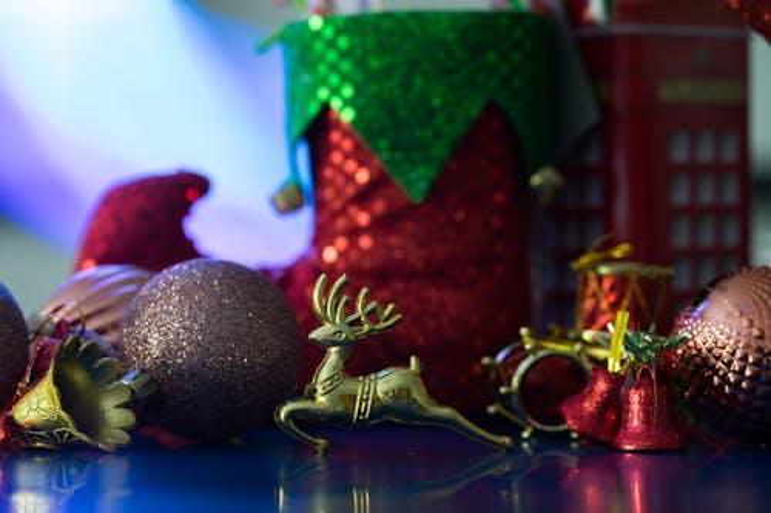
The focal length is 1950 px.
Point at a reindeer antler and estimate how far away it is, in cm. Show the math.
Position in the image: (349, 321)
Edges: (313, 301), (392, 325)
Apparent size = √((392 − 313)² + (325 − 301)²) = 83 px
True size ≈ 2.5 cm
Depth = focal length × true size ÷ apparent size = 1950 × 2.5 ÷ 83 = 58.7 cm
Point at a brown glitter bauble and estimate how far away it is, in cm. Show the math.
Position in the image: (213, 347)
Edges: (170, 267), (256, 425)
Apparent size = √((256 − 170)² + (425 − 267)²) = 180 px
True size ≈ 5.7 cm
Depth = focal length × true size ÷ apparent size = 1950 × 5.7 ÷ 180 = 61.8 cm
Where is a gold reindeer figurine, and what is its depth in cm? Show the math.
Position in the image: (364, 388)
Edges: (309, 336), (509, 447)
Apparent size = √((509 − 309)² + (447 − 336)²) = 229 px
True size ≈ 7.0 cm
Depth = focal length × true size ÷ apparent size = 1950 × 7.0 ÷ 229 = 59.6 cm
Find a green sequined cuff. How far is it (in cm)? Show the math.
Position in the image: (420, 82)
Edges: (287, 79), (549, 88)
Apparent size = √((549 − 287)² + (88 − 79)²) = 262 px
True size ≈ 9.6 cm
Depth = focal length × true size ÷ apparent size = 1950 × 9.6 ÷ 262 = 71.5 cm
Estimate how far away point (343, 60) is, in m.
0.714
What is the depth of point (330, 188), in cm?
72.9
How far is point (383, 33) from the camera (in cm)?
70.8
